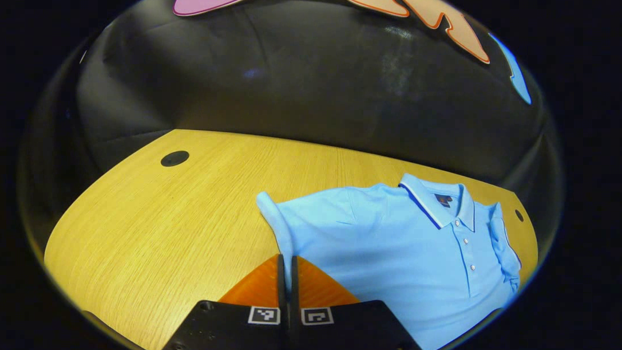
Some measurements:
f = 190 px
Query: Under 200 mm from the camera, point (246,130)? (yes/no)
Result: No
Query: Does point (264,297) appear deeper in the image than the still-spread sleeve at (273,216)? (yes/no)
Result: No
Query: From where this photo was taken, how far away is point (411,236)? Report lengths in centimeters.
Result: About 18.1 cm from the camera.
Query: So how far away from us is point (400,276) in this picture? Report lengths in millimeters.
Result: About 135 mm.
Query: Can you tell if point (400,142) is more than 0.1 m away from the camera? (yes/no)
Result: Yes
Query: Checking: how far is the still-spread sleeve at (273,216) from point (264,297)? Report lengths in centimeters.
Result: That's roughly 9.9 cm.
